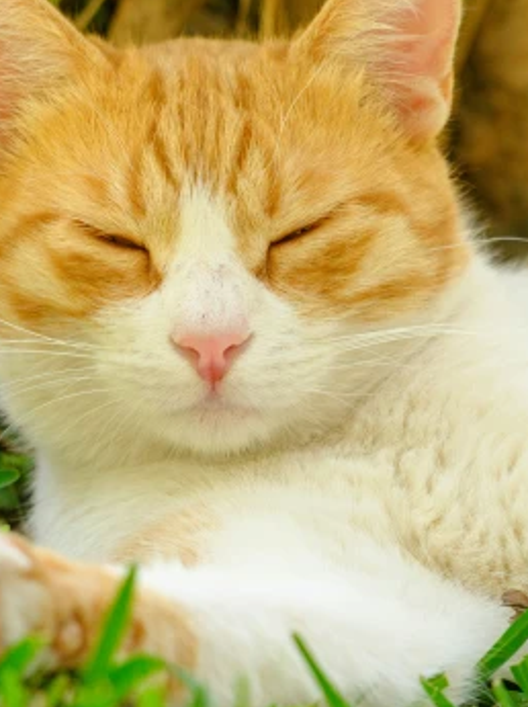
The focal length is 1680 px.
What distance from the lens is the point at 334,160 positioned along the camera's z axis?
236 centimetres

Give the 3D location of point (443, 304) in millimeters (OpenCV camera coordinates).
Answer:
(253, -69, 2375)

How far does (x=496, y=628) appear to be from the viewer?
206cm

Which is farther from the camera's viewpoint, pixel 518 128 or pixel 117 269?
pixel 518 128

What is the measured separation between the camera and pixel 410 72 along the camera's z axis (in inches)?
98.4

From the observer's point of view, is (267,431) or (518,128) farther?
(518,128)

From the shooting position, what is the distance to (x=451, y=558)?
2.11 m

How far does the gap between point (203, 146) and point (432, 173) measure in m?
0.39

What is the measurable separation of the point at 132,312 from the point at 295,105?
438 mm

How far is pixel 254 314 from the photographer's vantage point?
7.03ft

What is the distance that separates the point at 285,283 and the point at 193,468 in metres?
0.29

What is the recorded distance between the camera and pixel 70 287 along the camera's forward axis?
7.43 feet

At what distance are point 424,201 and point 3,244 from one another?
2.00ft

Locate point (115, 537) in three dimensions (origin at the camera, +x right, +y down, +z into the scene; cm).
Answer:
(-20, 25, 226)

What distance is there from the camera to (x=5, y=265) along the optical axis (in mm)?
2388

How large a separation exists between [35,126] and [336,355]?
61 centimetres

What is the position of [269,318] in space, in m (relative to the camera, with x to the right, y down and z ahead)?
(0.01, -0.04, 2.16)

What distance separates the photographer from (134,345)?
7.10ft

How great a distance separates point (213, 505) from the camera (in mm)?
2183

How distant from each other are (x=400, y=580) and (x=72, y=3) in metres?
1.57
